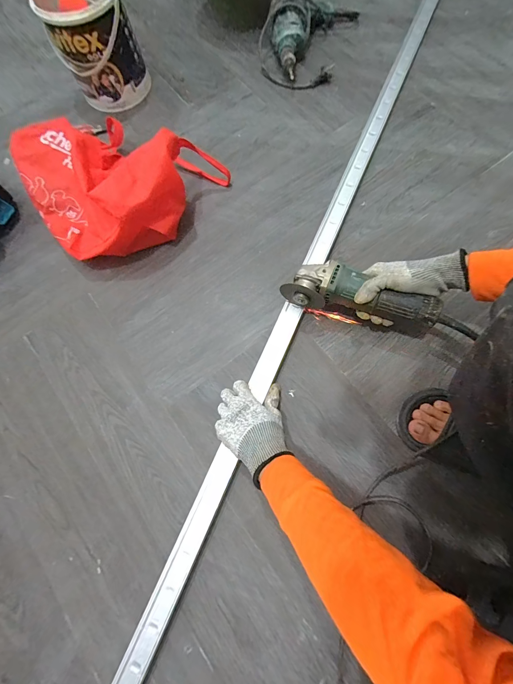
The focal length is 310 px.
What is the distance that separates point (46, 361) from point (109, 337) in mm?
132

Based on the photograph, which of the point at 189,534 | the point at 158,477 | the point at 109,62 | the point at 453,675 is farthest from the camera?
the point at 109,62

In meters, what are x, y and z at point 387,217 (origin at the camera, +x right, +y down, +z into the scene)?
(0.289, -0.271, 0.672)

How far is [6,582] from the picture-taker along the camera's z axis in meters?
0.51

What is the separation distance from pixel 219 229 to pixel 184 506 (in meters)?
0.56

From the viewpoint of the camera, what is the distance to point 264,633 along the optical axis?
1.535ft

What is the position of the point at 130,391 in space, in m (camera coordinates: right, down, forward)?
(-0.238, 0.095, 0.586)

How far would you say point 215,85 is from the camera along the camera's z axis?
2.679ft

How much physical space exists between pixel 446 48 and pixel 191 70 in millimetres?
675

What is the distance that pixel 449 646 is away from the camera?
194mm

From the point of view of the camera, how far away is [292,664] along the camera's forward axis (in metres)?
0.46

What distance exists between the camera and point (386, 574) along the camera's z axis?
238mm

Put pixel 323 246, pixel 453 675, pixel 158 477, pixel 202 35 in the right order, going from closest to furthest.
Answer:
1. pixel 453 675
2. pixel 158 477
3. pixel 323 246
4. pixel 202 35

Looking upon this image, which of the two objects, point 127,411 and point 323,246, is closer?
point 127,411

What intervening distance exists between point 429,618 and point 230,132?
2.994 feet

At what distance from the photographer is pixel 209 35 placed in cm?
86.8

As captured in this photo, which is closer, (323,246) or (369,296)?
(369,296)

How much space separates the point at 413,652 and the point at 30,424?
65.2 centimetres

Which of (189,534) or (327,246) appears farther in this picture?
(327,246)

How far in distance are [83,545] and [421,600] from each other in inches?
20.93

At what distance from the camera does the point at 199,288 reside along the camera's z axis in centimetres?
64.4

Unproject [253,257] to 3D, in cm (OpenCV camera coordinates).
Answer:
(-0.5, -18.1, 66.3)

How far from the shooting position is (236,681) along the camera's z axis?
17.92 inches
